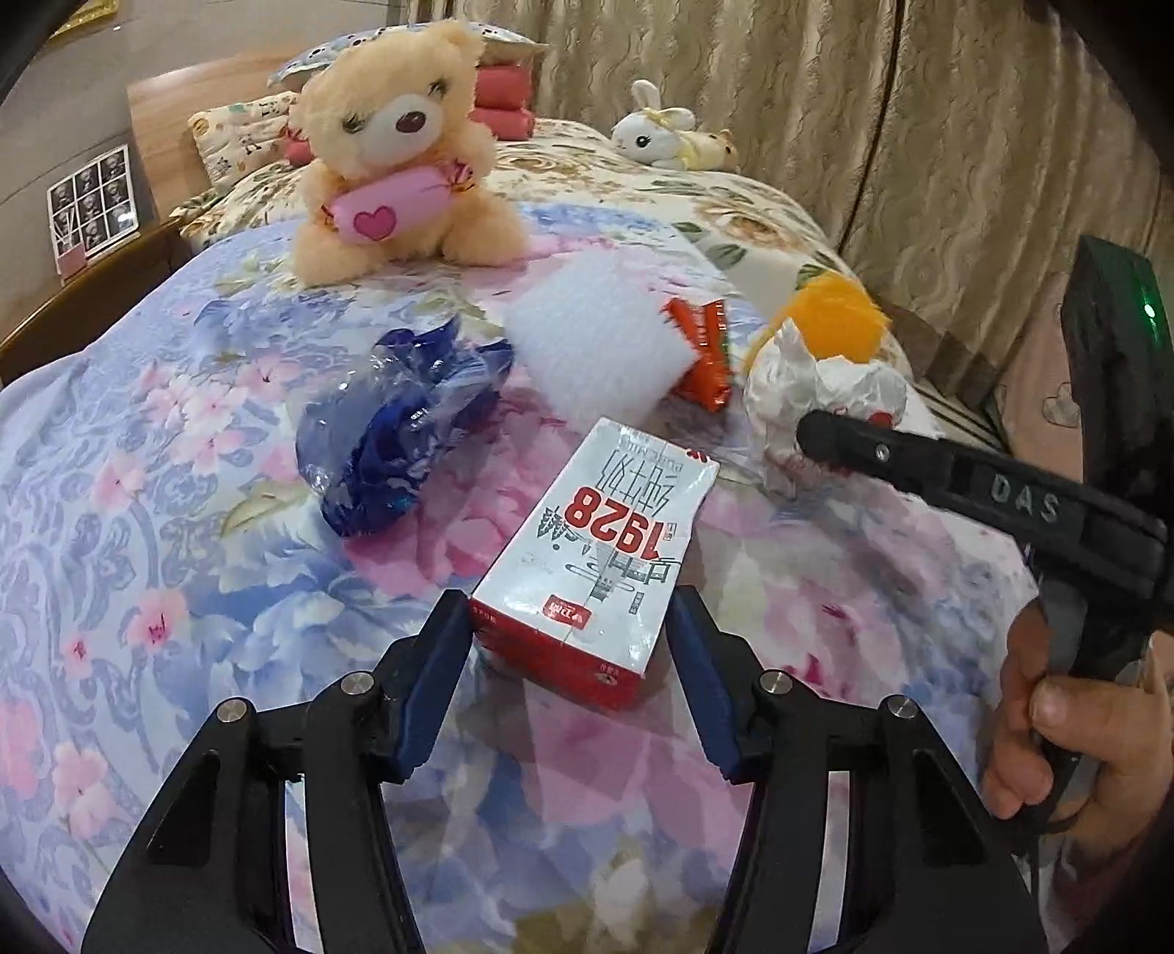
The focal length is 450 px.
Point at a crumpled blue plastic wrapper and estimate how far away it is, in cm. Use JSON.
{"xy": [400, 434], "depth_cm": 13.3}
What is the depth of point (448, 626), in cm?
9.6
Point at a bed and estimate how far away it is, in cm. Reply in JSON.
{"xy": [184, 470], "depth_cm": 15.8}
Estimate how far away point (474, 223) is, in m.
0.288
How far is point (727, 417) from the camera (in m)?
0.221
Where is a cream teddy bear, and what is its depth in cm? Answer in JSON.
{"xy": [400, 147], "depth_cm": 21.3}
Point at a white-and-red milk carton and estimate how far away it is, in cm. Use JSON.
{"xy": [595, 558], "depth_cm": 10.7}
